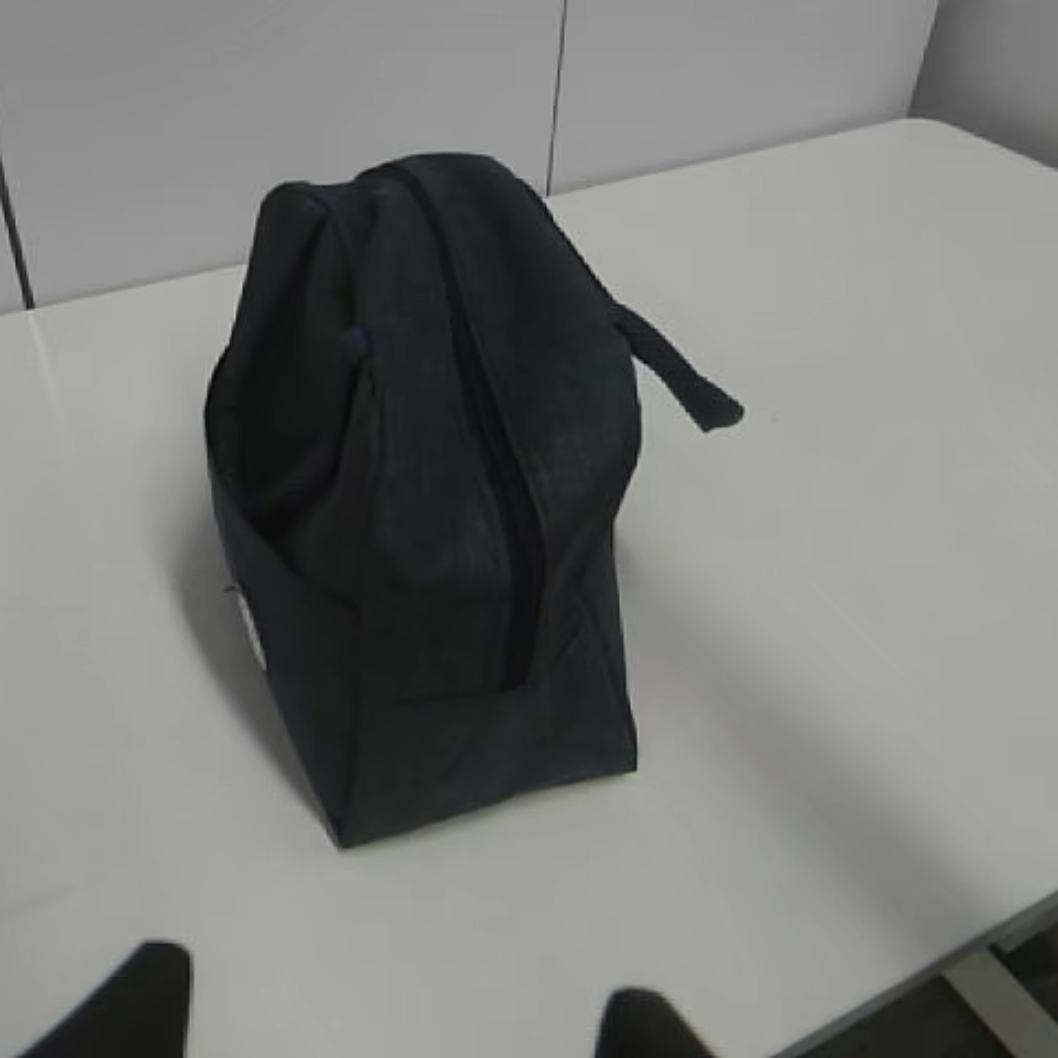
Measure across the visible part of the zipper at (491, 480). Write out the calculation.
Actual size ~ 15.9 cm
Edges: (422, 185), (533, 657)
Size in the image = sqrt((533 - 422)**2 + (657 - 185)**2) = 485 px
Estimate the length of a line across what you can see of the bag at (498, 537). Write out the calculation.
Actual size ~ 22.2 cm
Edges: (398, 162), (564, 781)
Size in the image = sqrt((564 - 398)**2 + (781 - 162)**2) = 641 px
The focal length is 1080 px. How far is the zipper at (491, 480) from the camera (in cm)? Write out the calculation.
Depth = focal length * actual size / size in the image = 1080 * 15.9 / 485 = 35.4 cm
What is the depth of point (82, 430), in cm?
53.7
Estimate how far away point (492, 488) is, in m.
0.33
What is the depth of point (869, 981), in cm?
33.9
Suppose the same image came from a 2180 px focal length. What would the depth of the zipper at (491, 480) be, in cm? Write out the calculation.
Depth = focal length * actual size / size in the image = 2180 * 15.9 / 485 = 71.5 cm
